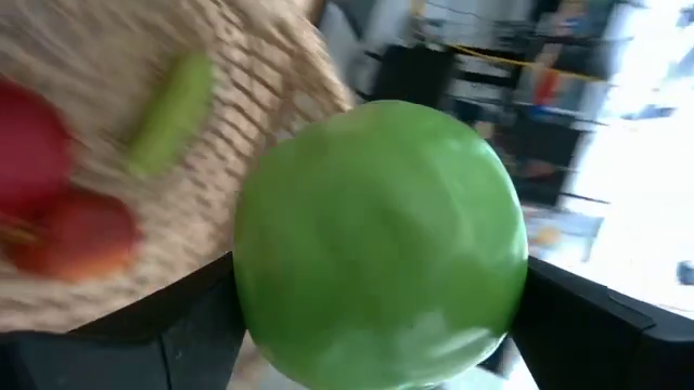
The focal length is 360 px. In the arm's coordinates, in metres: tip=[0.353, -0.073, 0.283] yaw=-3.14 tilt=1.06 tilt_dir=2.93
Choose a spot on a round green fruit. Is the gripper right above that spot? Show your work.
Round green fruit: pixel (380, 237)
Spot straight below the gripper: (8, 120)
Gap right in the image ~ -0.021 m (measured parallel to the ground, though from here the point appears right of the landing spot)
Gap up in the image ~ 0.025 m (measured parallel to the ground, though from here the point appears below the landing spot)
Image right, in the arm's axes = (cos(yaw), sin(yaw)) = (cos(-3.14), sin(-3.14)) = (-1.000, -0.002)
Image up, in the arm's axes = (-sin(yaw), cos(yaw)) = (0.002, -1.000)
Move = gap right * image right + gap up * image up = -0.021 * (-1.000, -0.002) + 0.025 * (0.002, -1.000) = (0.021, -0.025) m
New position = tip + move = (0.353, -0.073) + (0.021, -0.025) = (0.374, -0.098) m
Distance to move = sqrt(0.021**2 + (-0.025)**2) = 0.033 m
Lined up (within 0.02 m)? 0.033 >= 0.02, so no
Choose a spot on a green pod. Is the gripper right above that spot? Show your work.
Green pod: pixel (174, 103)
Spot straight below the gripper: (8, 120)
Gap right in the image ~ 0.111 m
Gap up in the image ~ -0.018 m (measured parallel to the ground, though from here the point appears above the landing spot)
Image right, in the arm's axes = (cos(yaw), sin(yaw)) = (cos(-3.14), sin(-3.14)) = (-1.000, -0.002)
Image up, in the arm's axes = (-sin(yaw), cos(yaw)) = (0.002, -1.000)
Move = gap right * image right + gap up * image up = 0.111 * (-1.000, -0.002) + (-0.018) * (0.002, -1.000) = (-0.111, 0.018) m
New position = tip + move = (0.353, -0.073) + (-0.111, 0.018) = (0.242, -0.055) m
Distance to move = sqrt((-0.111)**2 + 0.018**2) = 0.112 m
Lined up (within 0.02 m)? 0.112 >= 0.02, so no
